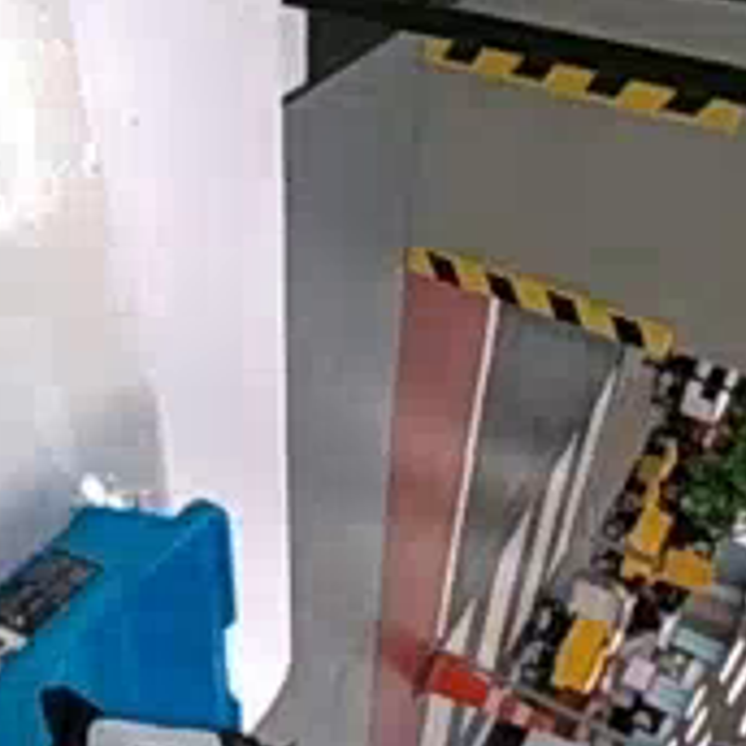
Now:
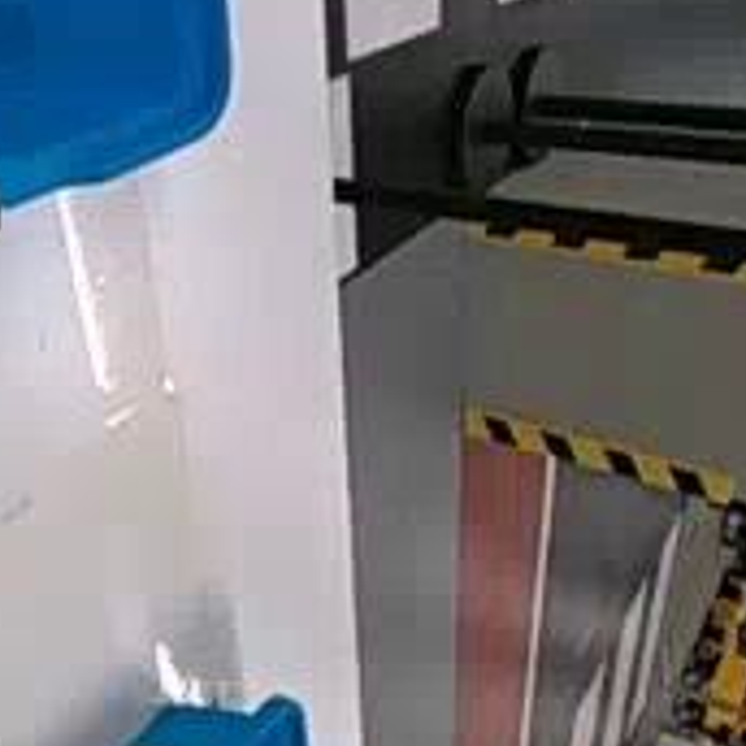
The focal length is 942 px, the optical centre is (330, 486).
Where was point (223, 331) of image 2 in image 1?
[152, 100]
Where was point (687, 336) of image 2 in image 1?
[642, 180]
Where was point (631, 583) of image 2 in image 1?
[561, 437]
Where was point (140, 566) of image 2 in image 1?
[57, 356]
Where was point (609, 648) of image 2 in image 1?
[536, 498]
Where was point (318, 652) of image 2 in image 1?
[247, 467]
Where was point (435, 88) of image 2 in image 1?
out of view
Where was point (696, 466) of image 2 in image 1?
[637, 317]
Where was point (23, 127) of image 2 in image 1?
out of view
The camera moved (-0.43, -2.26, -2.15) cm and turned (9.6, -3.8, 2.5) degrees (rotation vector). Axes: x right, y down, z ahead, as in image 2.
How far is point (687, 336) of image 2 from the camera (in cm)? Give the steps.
Match in image 1: (642, 180)
Lens distortion: small
Corrected for the turn = (642, 180) rotated by (-9.6, 3.8, -2.5) degrees = (689, 328)
Disparity in y = 328 - 336 = -8 px, too small to triangulate
Estimated depth: about 236.4 cm
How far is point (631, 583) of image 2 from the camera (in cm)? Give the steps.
Match in image 1: (561, 437)
Lens distortion: small
Corrected for the turn = (561, 437) rotated by (-9.6, 3.8, -2.5) degrees = (631, 584)
Disparity in y = 584 - 583 = 1 px, too small to triangulate
Estimated depth: about 598.5 cm
